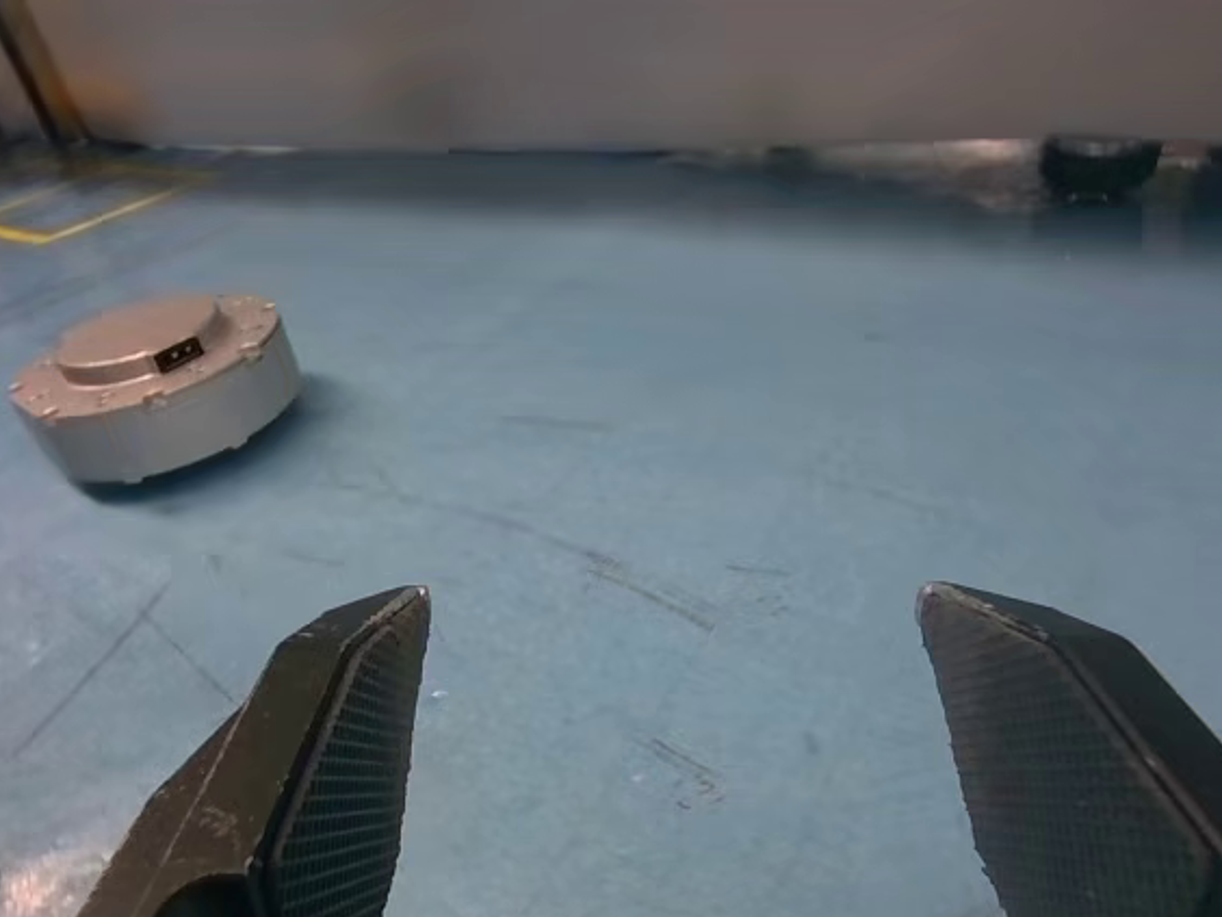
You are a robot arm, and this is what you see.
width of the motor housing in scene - 89 millimetres
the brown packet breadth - no brown packet in this image
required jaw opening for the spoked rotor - spoked rotor not visible
